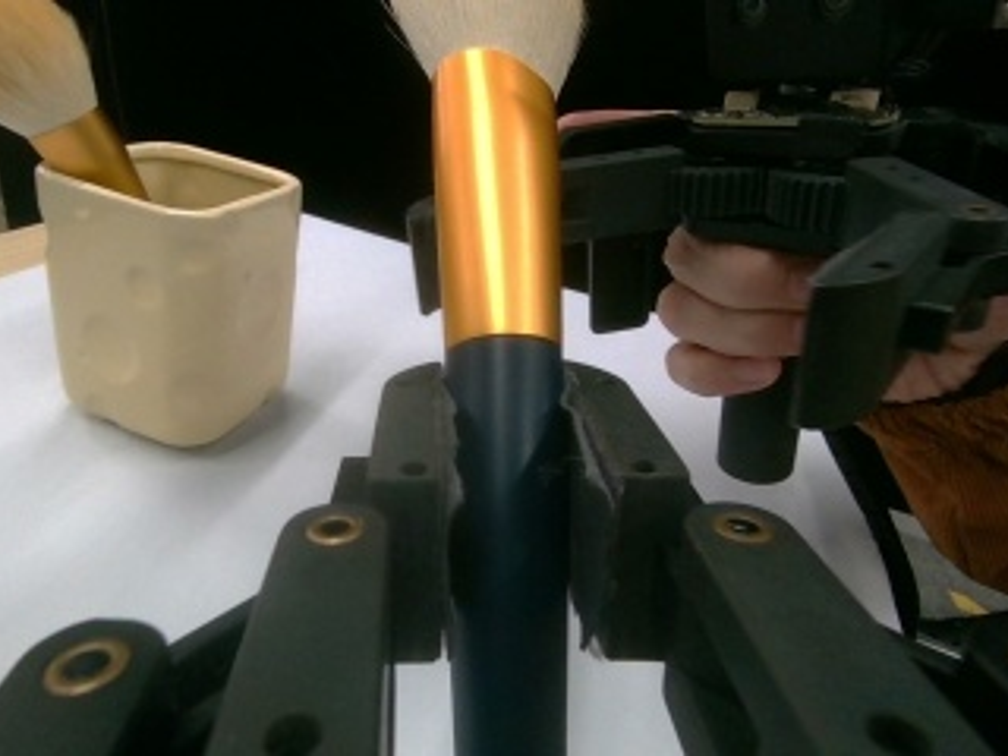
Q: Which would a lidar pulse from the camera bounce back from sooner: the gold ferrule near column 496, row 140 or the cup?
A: the gold ferrule
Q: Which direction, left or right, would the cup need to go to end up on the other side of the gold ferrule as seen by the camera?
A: right
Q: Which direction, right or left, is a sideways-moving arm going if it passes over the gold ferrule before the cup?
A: left
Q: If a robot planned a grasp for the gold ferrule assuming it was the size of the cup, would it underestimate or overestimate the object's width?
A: overestimate
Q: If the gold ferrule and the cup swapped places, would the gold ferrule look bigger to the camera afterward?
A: no
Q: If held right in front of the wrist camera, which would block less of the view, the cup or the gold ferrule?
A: the gold ferrule
